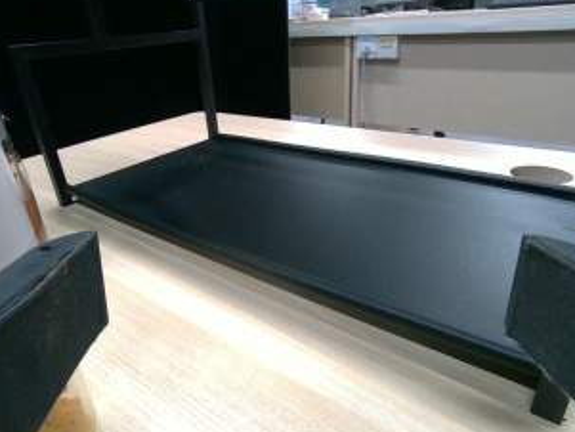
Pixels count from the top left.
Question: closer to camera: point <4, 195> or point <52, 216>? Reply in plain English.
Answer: The closer one is point <4, 195>.

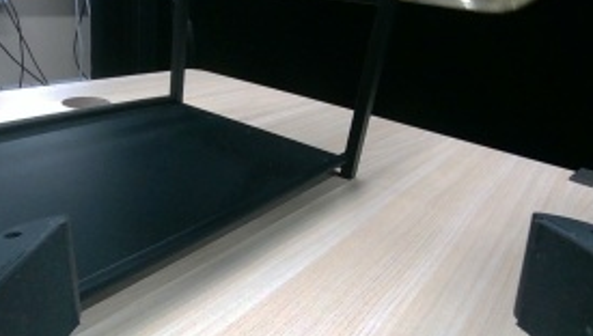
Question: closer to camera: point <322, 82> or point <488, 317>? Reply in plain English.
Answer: The closer one is point <488, 317>.

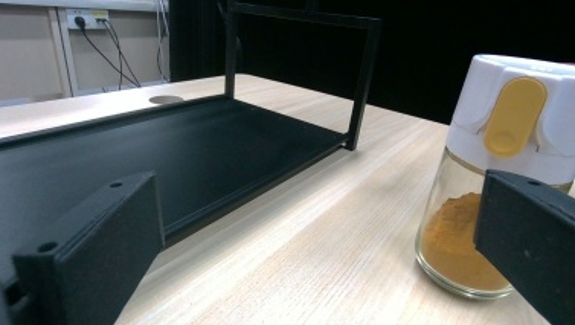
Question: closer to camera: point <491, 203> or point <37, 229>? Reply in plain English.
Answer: The closer one is point <491, 203>.

